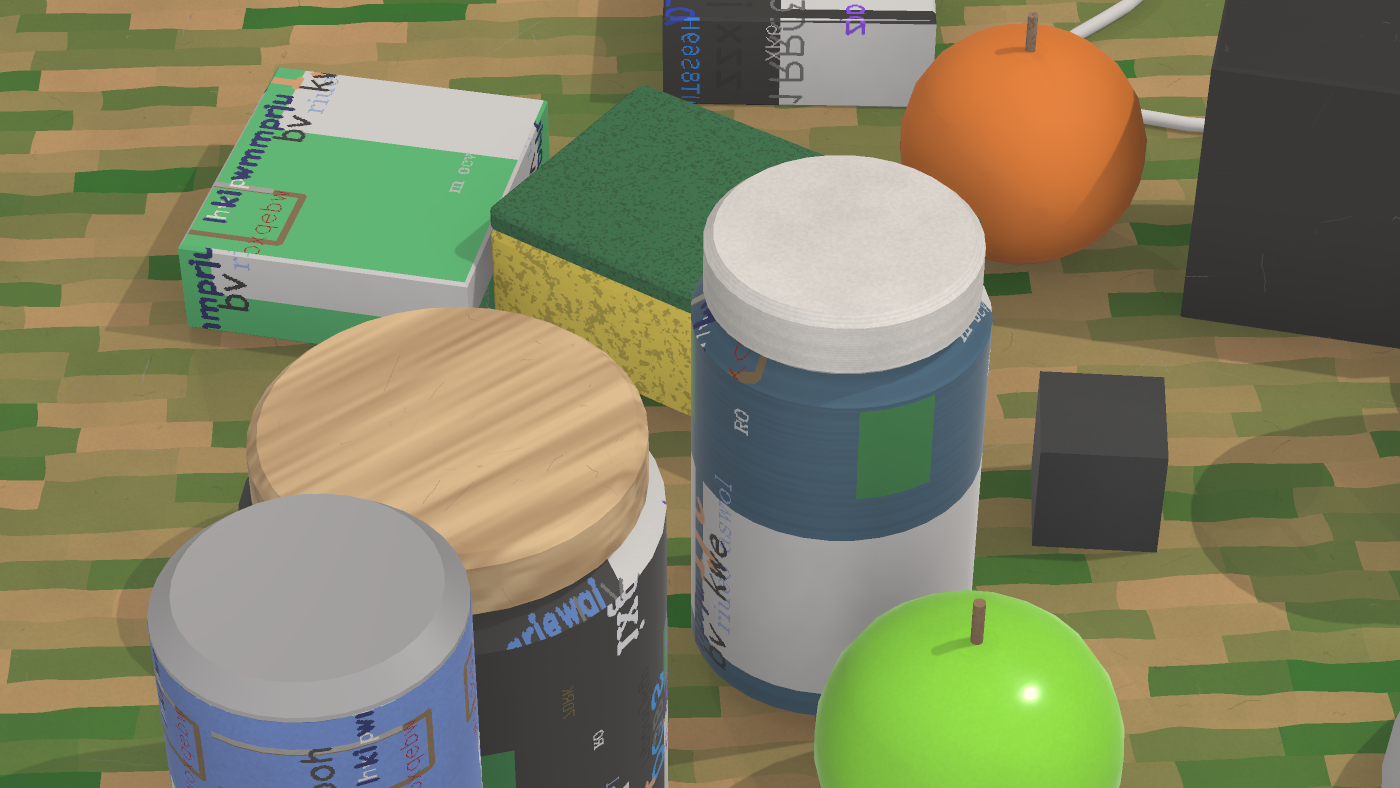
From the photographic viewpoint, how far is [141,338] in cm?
79.3

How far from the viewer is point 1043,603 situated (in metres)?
0.722

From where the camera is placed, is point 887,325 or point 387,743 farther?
point 887,325

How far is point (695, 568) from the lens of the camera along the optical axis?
690mm

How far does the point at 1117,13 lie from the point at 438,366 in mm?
349

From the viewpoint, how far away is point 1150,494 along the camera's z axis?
0.724 meters

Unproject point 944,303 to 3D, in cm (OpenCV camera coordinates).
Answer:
(4.7, -1.8, 62.8)

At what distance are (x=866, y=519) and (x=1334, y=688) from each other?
0.400 ft

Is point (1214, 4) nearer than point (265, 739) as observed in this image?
No

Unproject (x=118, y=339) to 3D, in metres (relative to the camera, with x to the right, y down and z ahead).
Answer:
(-0.142, -0.013, 0.793)

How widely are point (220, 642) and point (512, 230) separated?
10.29 inches

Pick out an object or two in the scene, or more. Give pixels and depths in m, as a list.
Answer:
- cube (1099, 461): 0.719 m
- jar (515, 513): 0.577 m

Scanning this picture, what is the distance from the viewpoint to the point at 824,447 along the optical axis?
0.639 meters

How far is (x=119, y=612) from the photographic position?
0.719 m

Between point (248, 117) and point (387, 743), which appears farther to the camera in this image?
point (248, 117)

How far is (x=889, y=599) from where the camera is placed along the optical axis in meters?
0.668

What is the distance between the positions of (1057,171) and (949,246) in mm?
147

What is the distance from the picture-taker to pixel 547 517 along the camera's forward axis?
22.68 inches
